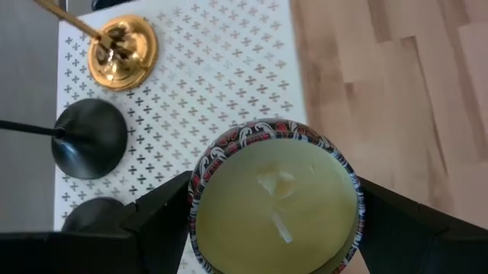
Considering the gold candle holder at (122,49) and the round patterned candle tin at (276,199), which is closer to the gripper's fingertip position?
the round patterned candle tin
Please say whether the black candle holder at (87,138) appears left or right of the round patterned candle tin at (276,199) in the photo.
left
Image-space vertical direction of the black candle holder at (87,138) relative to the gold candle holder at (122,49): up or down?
down
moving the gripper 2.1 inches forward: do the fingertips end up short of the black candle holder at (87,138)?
yep
